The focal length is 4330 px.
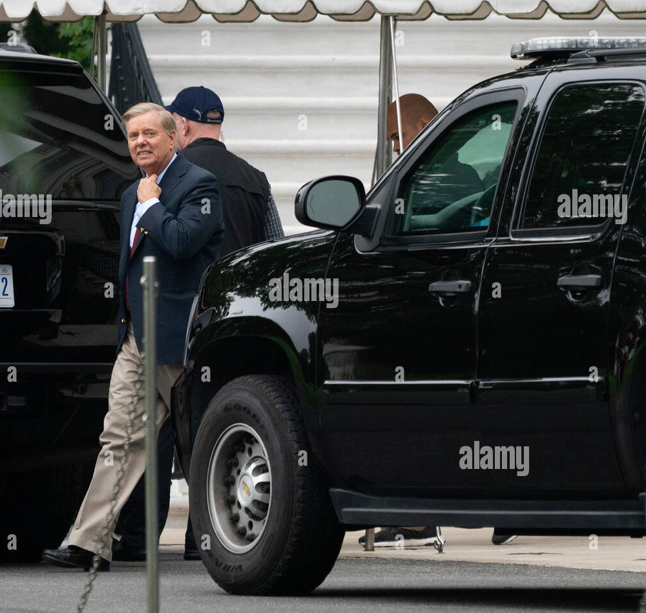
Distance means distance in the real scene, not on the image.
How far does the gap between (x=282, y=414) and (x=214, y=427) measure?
0.65m

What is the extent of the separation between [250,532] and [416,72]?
19.9 meters

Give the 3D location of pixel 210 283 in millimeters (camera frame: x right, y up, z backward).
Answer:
(-451, 90, -17327)

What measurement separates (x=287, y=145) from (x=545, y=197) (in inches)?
787

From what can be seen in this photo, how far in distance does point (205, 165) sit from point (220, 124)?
0.70m

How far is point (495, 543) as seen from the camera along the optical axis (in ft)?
72.4

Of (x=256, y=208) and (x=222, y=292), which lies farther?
(x=256, y=208)

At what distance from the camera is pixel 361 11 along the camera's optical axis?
23.8 meters

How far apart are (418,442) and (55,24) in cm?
2460

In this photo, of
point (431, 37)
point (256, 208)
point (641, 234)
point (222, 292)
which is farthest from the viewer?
point (431, 37)

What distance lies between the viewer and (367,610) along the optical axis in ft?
50.5

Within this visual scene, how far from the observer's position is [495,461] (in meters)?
14.8

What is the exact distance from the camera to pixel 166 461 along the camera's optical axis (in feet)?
68.5

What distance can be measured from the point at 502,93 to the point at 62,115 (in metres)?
3.67

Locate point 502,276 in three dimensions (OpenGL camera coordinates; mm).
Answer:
(610, 101, -14675)

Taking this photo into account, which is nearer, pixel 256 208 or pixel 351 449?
pixel 351 449

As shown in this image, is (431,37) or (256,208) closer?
(256,208)

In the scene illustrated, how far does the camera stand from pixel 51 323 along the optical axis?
1884 cm

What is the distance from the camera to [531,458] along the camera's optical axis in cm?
1453

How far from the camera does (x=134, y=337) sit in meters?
18.3

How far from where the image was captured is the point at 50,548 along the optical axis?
21037 mm

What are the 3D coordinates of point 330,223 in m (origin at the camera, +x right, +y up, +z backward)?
(0.03, 0.30, -15.85)

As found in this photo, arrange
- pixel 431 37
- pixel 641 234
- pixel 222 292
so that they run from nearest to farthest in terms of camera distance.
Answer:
1. pixel 641 234
2. pixel 222 292
3. pixel 431 37
